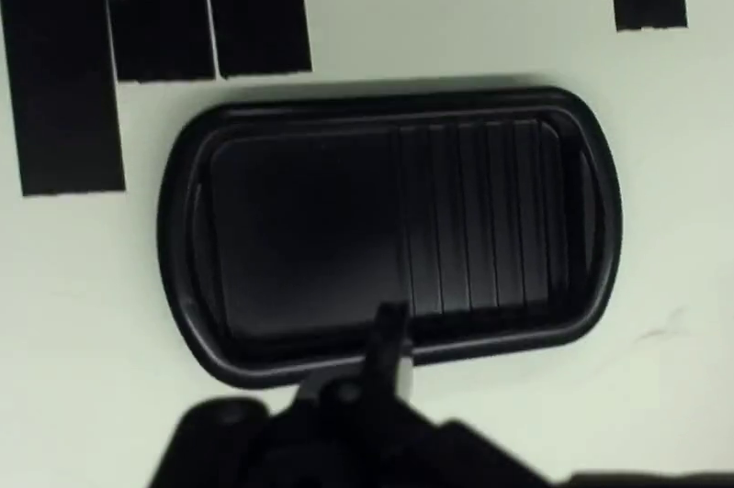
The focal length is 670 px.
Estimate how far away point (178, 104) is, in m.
0.378
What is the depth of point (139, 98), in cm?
37.3
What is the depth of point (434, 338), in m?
0.406
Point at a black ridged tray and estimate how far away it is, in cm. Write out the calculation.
Pixel: (389, 223)
Opposite edges: (158, 251), (621, 219)
Apparent size = √((621 − 158)² + (251 − 219)²) = 464 px
True size ≈ 26.8 cm
Distance = focal length × true size / apparent size = 670 × 26.8 / 464 = 38.7 cm
